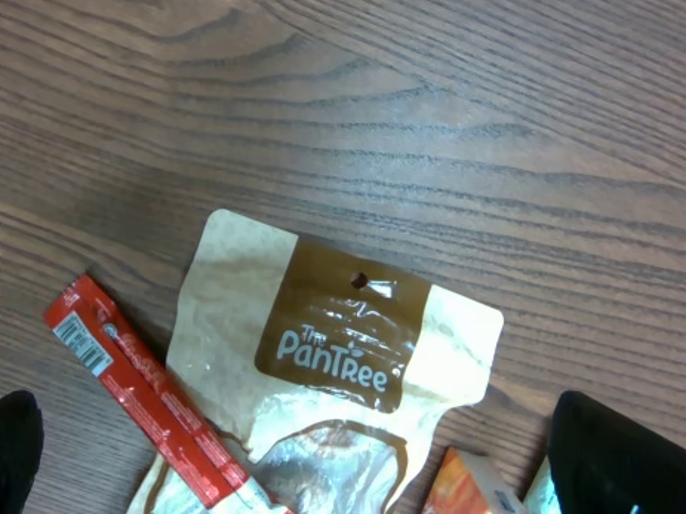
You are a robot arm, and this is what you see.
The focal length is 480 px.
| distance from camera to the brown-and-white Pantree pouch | 0.220 m |
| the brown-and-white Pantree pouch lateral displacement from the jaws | 0.019 m right |
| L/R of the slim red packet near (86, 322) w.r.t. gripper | left |
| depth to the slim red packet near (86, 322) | 0.232 m |
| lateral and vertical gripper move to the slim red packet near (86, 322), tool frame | 0.097 m left, 0.062 m down |
